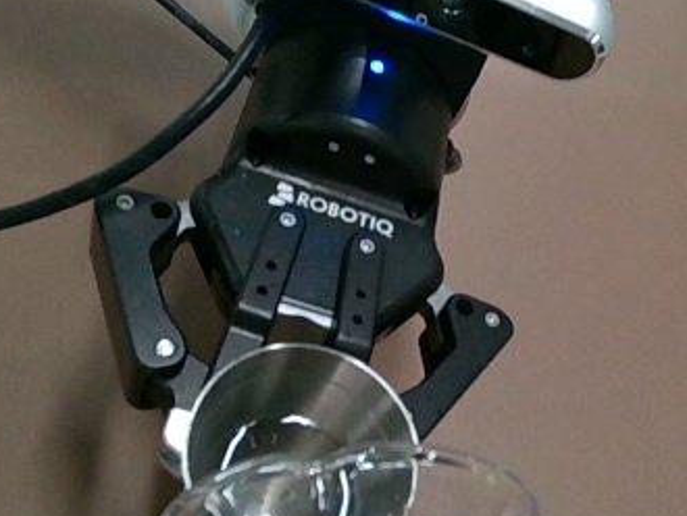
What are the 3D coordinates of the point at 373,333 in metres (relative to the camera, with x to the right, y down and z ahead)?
(0.009, 0.022, 0.237)

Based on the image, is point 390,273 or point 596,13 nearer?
point 596,13

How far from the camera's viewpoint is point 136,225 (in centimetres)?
23.2

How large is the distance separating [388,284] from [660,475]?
0.17 meters

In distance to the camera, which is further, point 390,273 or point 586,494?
point 586,494

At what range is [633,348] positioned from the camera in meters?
0.37

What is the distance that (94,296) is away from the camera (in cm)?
34.2

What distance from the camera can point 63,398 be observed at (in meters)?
0.32

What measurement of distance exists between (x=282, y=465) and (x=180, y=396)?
0.07 m

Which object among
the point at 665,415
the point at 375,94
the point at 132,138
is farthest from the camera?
the point at 132,138

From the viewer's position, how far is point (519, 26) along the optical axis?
0.21 m

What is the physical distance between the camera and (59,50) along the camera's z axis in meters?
0.42

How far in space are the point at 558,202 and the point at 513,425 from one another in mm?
135

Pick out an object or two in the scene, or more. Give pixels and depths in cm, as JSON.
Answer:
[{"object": "cup", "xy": [304, 404], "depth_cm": 21.1}]

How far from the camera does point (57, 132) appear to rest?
389mm

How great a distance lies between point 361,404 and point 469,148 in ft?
0.81

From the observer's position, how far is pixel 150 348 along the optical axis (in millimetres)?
212

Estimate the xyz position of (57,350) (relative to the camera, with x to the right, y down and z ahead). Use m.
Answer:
(-0.109, 0.036, 0.326)
